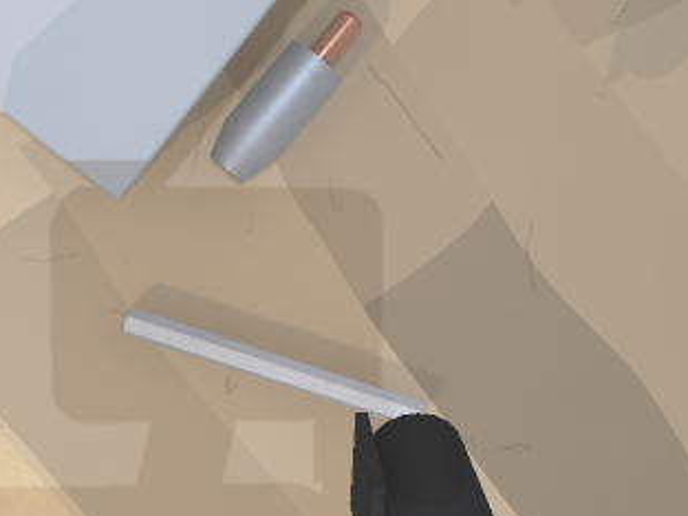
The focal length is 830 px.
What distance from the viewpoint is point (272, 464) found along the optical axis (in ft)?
0.551

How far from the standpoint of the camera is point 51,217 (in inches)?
6.00

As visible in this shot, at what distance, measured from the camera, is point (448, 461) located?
0.340 feet

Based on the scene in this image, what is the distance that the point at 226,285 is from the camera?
16.1 centimetres

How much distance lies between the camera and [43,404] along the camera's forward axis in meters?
0.157

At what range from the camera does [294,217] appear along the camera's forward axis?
6.40 inches

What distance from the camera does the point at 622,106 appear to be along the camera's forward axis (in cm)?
17.4

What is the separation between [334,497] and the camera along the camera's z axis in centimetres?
17.2
